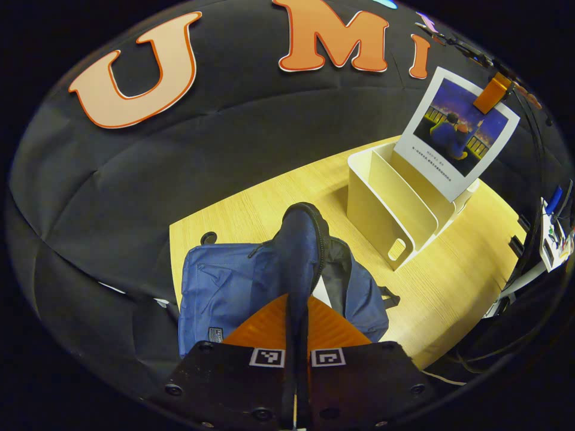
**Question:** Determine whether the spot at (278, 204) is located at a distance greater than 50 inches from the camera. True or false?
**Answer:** false

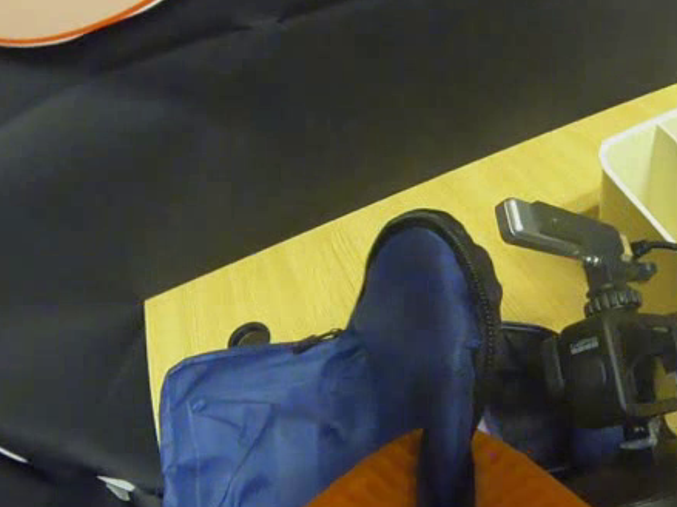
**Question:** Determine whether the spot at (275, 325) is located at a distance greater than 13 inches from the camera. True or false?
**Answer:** true

